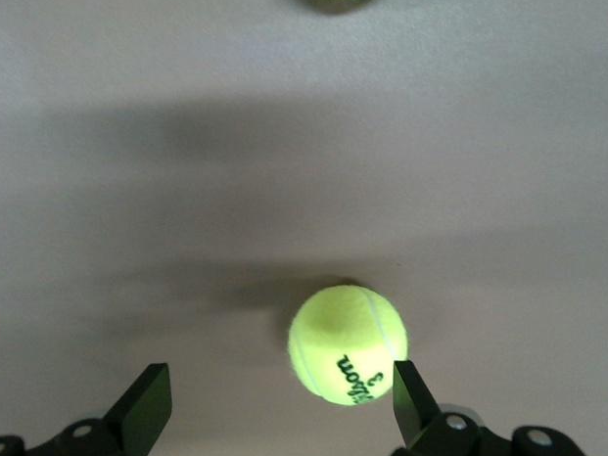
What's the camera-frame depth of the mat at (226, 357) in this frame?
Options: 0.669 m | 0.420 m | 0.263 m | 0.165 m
0.263 m
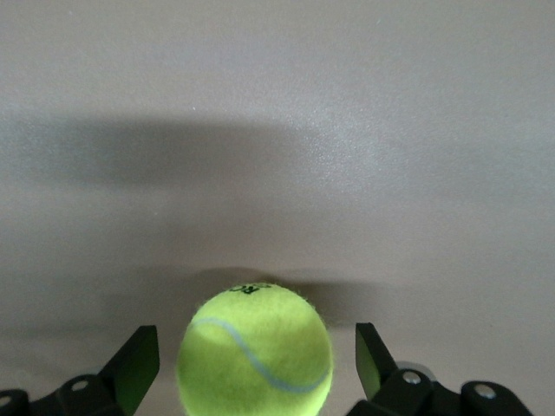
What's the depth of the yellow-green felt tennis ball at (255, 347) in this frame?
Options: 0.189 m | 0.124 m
0.124 m
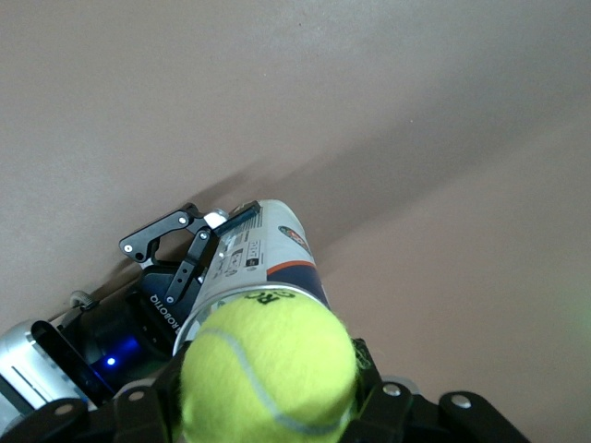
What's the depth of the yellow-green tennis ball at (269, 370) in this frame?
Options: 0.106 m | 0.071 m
0.106 m
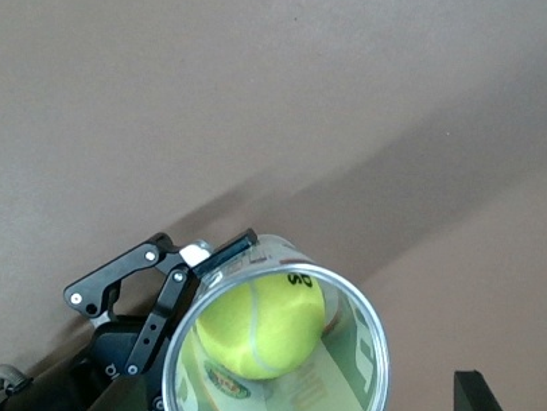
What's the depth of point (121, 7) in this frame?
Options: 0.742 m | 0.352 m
0.352 m
